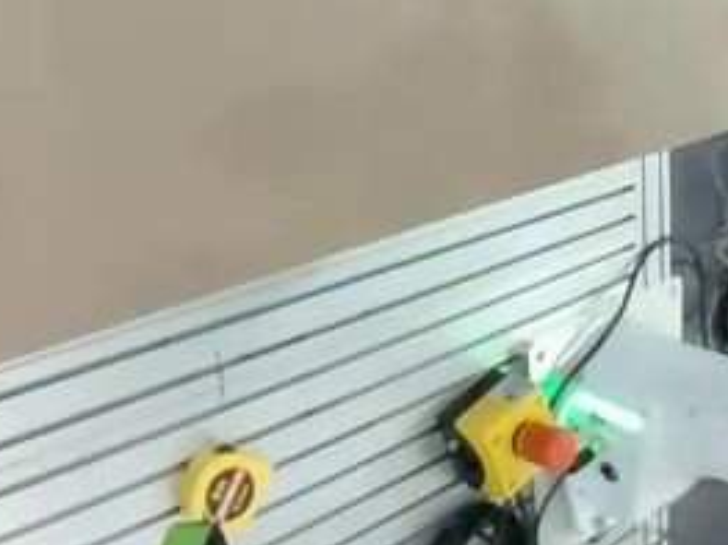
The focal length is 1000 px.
How far is the surface at (613, 424) from where the picture was taken? Measure in mm. Roughly is fine.
about 886 millimeters
Need the camera-distance difference: the surface at (560, 413) minus the surface at (250, 474). Measure in mm. Roughly is fine.
about 205 millimeters
Please tell me the depth of the surface at (413, 416) as seen from the camera. Measure in mm. Roughly is fine.
about 820 millimeters
So how much further back is the surface at (712, 222) than the surface at (712, 438), then? Measure in mm. Roughly is fine.
about 1742 millimeters
Give me the depth of the surface at (120, 435). Measure in mm. Roughly is fine.
about 649 millimeters
